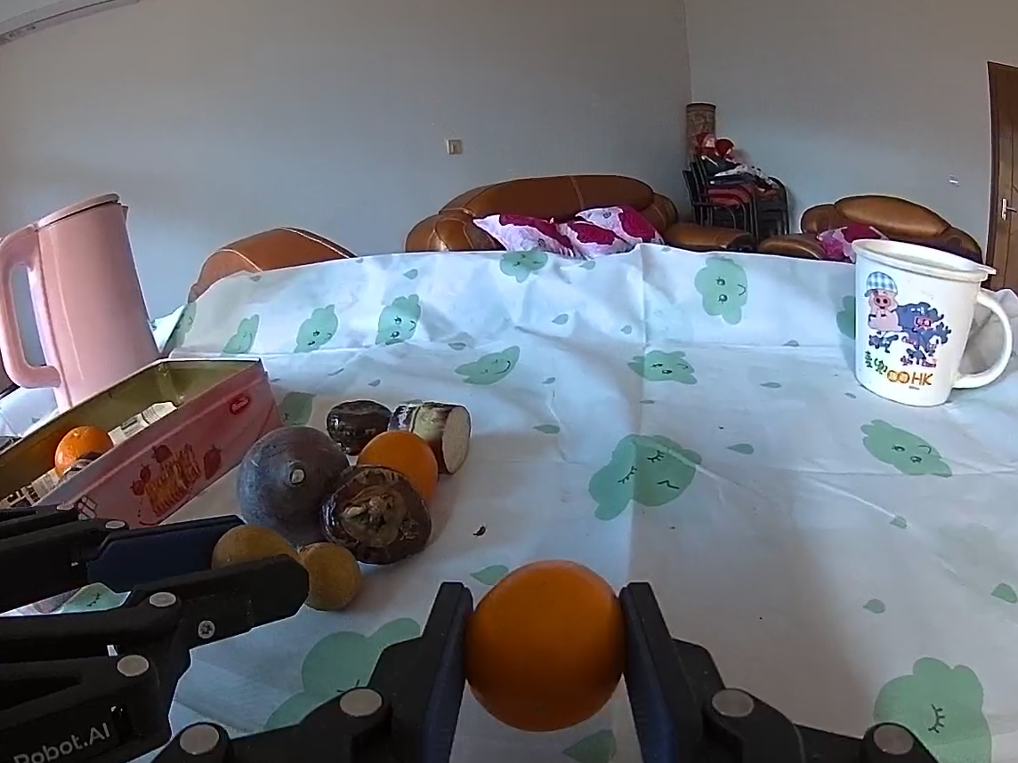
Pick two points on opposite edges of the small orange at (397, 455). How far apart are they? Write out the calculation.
Real size ≈ 3.4 cm
Edges: (370, 440), (438, 478)
Size in the image = √((438 - 370)² + (478 - 440)²) = 78 px
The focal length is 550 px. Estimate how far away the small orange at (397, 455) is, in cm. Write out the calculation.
Distance = focal length · real size / size in the image = 550 · 3.4 / 78 = 24.0 cm
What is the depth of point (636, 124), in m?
3.642
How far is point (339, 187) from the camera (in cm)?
238.8
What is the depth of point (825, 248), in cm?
297.6
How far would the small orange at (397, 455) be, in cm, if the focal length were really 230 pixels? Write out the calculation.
Distance = focal length · real size / size in the image = 230 · 3.4 / 78 = 10.0 cm
